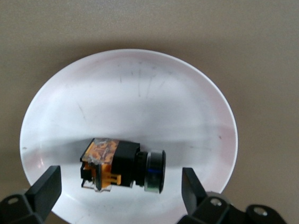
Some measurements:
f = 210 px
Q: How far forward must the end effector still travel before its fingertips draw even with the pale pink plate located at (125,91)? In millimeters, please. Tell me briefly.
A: 19 mm along the approach axis.
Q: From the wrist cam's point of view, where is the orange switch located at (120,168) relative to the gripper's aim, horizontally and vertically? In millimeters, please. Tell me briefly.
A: About 2 mm to the left and 5 mm up.
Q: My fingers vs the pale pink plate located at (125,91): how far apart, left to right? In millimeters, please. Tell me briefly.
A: Estimate: 1 mm to the right.
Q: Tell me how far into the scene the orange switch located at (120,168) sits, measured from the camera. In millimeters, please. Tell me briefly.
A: 159 mm, roughly.
